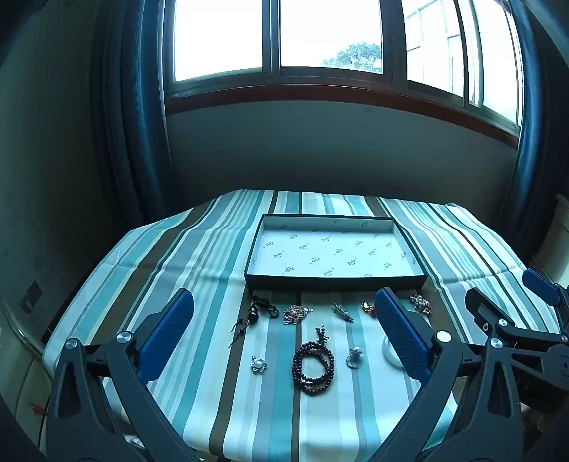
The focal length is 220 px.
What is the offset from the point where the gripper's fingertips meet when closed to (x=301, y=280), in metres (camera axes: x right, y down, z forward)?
(0.028, 0.047, 0.216)

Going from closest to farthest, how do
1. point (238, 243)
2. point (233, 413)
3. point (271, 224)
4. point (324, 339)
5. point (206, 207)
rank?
point (233, 413) < point (324, 339) < point (238, 243) < point (271, 224) < point (206, 207)

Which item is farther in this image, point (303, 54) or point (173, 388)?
point (303, 54)

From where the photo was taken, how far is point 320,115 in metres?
0.804

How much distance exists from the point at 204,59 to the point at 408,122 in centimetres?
100.7

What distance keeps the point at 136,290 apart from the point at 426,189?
1.201 meters

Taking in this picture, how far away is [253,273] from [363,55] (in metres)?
1.080

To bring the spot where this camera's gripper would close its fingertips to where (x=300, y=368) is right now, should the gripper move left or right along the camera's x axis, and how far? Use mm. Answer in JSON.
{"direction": "right", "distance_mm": 21}

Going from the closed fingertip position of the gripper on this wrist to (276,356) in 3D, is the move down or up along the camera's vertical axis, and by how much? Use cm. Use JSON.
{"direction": "down", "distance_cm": 13.8}

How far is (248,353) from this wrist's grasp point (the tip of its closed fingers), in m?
0.199

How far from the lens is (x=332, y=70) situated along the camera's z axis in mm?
796

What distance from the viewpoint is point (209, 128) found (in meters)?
0.864

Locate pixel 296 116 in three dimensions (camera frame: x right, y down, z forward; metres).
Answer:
(0.052, -0.470, 0.816)

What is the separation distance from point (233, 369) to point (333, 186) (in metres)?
0.871

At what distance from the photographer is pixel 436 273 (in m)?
0.374

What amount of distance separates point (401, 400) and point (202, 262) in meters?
0.431

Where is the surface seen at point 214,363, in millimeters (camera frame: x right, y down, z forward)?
(-96, 183, 249)

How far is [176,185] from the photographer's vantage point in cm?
96.2

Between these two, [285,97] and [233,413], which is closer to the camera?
[233,413]

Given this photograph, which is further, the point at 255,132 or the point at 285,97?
the point at 255,132

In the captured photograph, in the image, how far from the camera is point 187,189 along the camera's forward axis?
1032 millimetres

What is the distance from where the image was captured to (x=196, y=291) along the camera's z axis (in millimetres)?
361

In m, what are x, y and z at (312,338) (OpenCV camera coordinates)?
(0.041, 0.157, 0.286)

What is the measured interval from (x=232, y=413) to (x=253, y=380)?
56 mm

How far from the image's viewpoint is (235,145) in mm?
902

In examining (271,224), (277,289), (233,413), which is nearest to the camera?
(233,413)

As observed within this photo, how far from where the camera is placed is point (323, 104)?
0.778 meters
